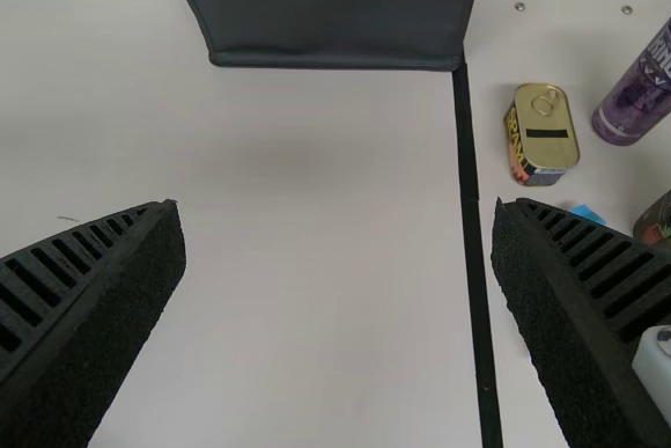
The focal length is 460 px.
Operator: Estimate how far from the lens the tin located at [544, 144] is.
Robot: Roughly 0.451 m.
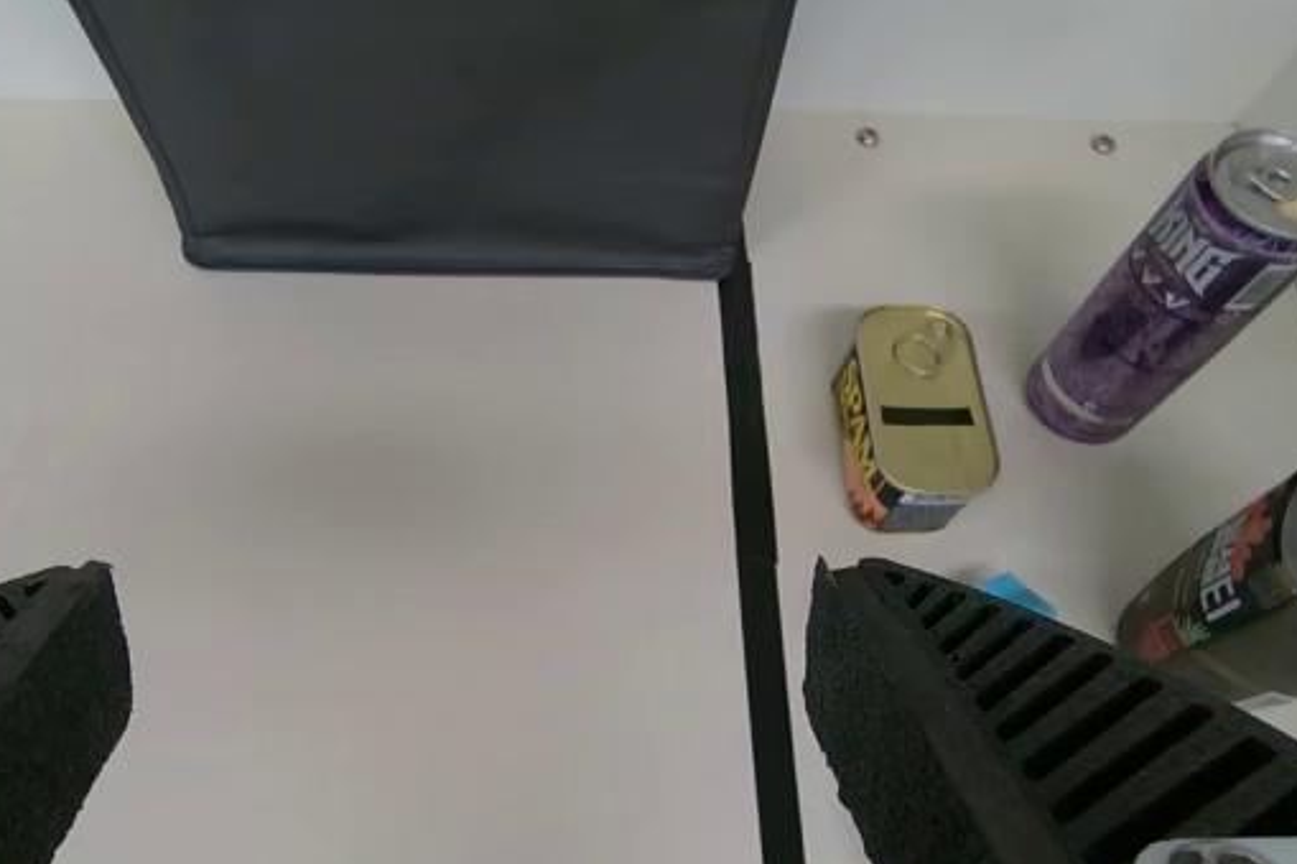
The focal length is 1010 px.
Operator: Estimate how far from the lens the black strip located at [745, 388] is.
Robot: Roughly 0.516 m.
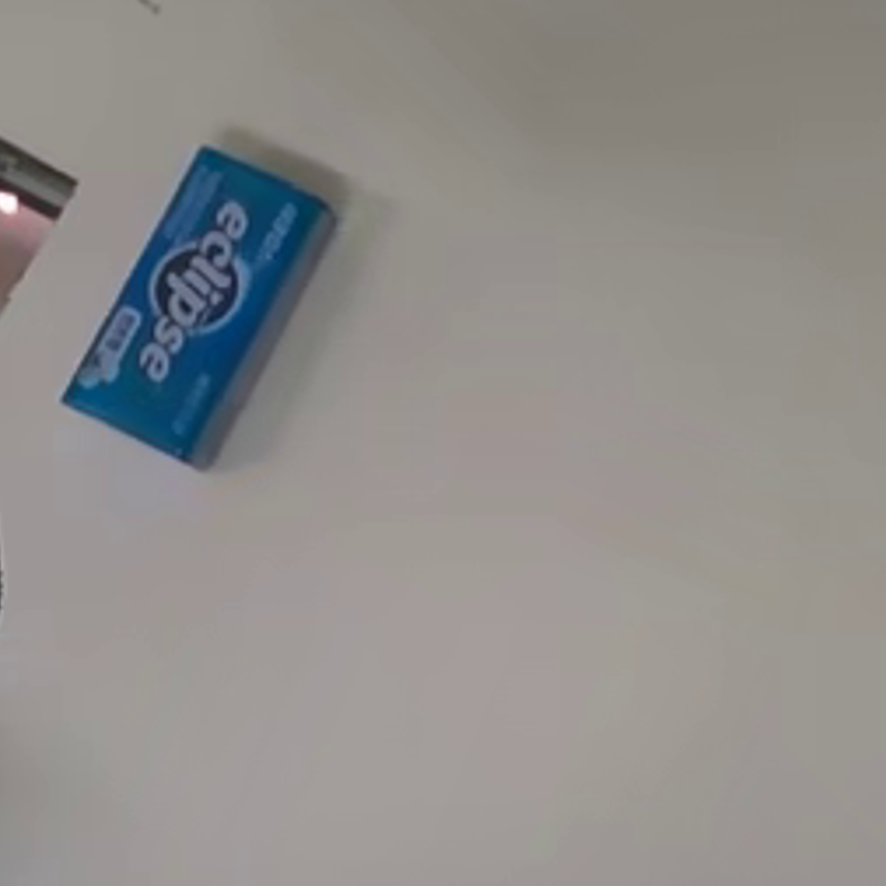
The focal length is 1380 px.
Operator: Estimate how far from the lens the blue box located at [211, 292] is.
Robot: Roughly 0.353 m.
